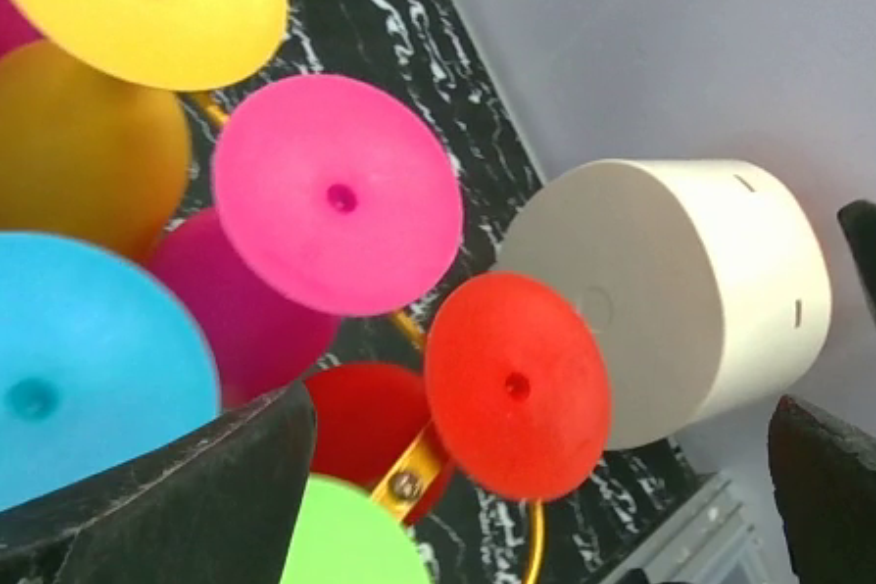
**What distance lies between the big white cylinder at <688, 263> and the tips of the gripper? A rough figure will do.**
414 millimetres

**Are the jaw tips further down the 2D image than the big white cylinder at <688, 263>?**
yes

